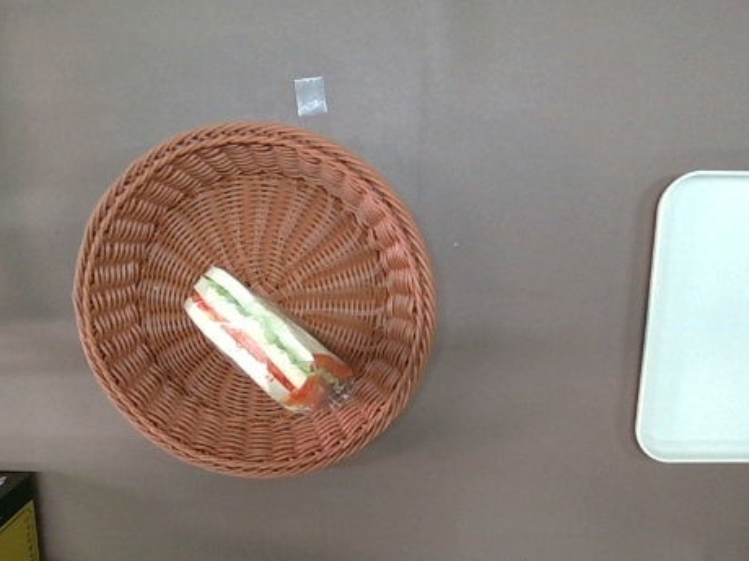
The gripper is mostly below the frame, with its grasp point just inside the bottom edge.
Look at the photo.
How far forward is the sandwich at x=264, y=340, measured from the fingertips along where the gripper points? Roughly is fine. 32 cm
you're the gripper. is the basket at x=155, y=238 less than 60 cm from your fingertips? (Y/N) Y
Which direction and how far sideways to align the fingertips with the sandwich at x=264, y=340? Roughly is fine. Left by 5 cm
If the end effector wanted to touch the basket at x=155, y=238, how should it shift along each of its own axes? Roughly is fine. Left by 16 cm, then up by 8 cm, then forward by 40 cm
